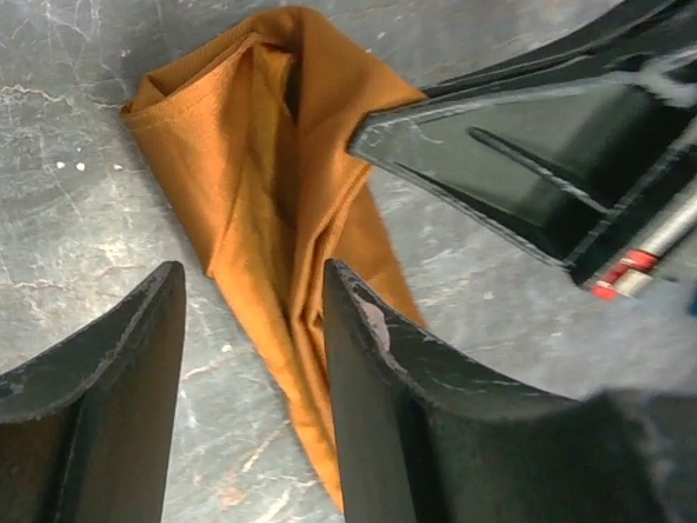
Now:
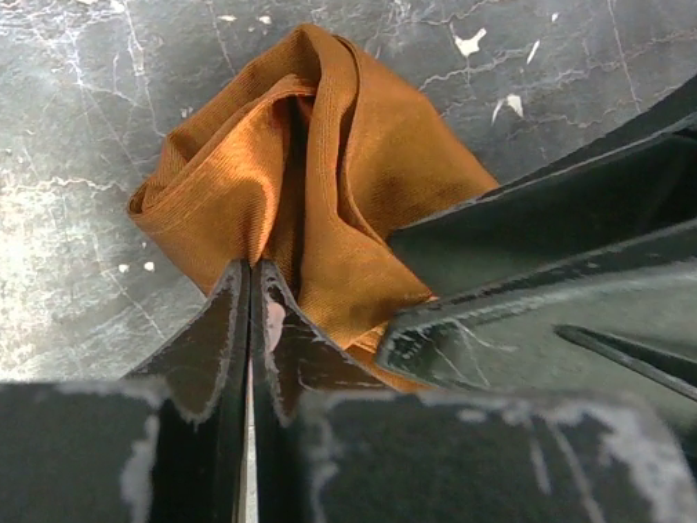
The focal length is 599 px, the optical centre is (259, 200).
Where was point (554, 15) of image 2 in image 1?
[381, 34]
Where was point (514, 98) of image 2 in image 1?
hidden
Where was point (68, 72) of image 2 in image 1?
[40, 4]
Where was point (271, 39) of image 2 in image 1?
[194, 10]
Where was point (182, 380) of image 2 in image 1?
on the gripper
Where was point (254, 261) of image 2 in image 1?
moved
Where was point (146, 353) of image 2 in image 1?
[69, 235]
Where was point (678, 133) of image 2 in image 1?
moved
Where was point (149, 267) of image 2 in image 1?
[81, 167]
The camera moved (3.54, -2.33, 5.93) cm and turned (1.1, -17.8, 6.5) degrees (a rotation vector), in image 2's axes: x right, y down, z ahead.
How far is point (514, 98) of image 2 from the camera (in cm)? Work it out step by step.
Match in image 1: hidden, so can't triangulate
Depth ≈ 19.0 cm
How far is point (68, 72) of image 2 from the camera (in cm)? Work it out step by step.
Match in image 1: (40, 4)
Lens distortion: small
Corrected for the turn = (40, 4) rotated by (-1.1, 17.8, -6.5) degrees = (217, 43)
Parallax in x = 217 - 68 = 149 px
Pixels from centre = 217 - 259 = -42 px
Depth = (focal length × move right - pixels from centre × move ahead) / parallax = (599 × 3.54 - (-42) × 5.93) / 149 = (2120.46 - (-249.06)) / 149 = 2369.52 / 149 = 15.9 cm
